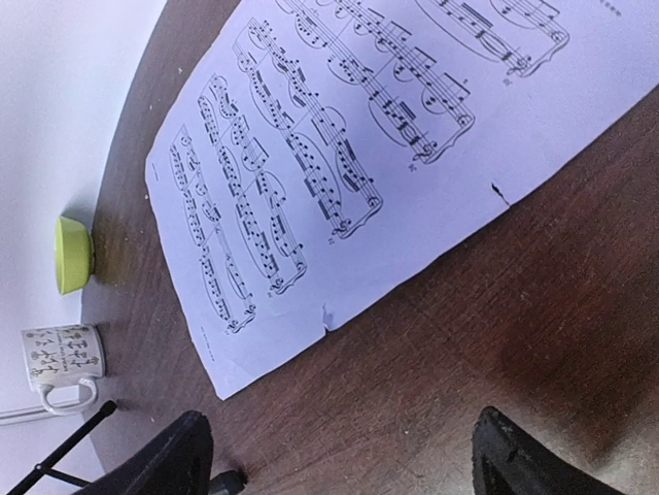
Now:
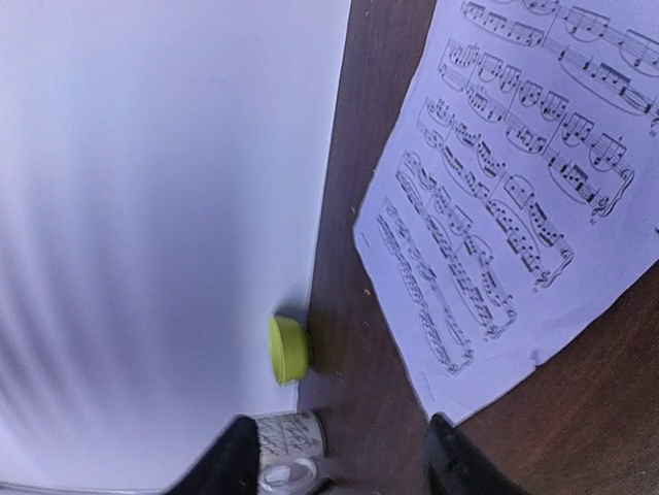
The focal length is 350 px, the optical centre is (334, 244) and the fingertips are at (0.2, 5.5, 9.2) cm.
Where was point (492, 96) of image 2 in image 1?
[323, 21]
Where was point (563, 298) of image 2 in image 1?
[366, 253]
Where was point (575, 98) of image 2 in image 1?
[419, 32]
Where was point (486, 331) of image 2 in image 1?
[271, 284]
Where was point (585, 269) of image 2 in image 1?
[395, 222]
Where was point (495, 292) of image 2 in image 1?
[284, 239]
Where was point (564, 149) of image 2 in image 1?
[393, 83]
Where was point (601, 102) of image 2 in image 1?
[451, 41]
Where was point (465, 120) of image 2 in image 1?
[286, 44]
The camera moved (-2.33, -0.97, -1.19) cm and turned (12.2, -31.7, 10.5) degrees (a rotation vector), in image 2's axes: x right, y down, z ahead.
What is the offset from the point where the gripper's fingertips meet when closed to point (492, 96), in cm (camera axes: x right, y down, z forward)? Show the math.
In image 1: (323, 21)
Lens distortion: too large to triangulate
Depth ≈ 17.3 cm
Right of the camera ≈ 9.0 cm
Down from the camera ≈ -8.4 cm
From the fingertips = (right, down, depth) - fingertips = (9.0, -8.4, 17.3) - (0.2, 5.5, 9.2) = (8.8, -13.9, 8.1) cm
Would the fingertips close on that exact spot? no
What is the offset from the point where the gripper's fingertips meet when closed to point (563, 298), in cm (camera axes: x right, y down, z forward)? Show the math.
In image 1: (366, 253)
Lens distortion: too large to triangulate
Depth ≈ 13.6 cm
Right of the camera ≈ 10.6 cm
Down from the camera ≈ 2.5 cm
From the fingertips = (right, down, depth) - fingertips = (10.6, 2.5, 13.6) - (0.2, 5.5, 9.2) = (10.4, -3.0, 4.4) cm
Would the fingertips close on that exact spot? no
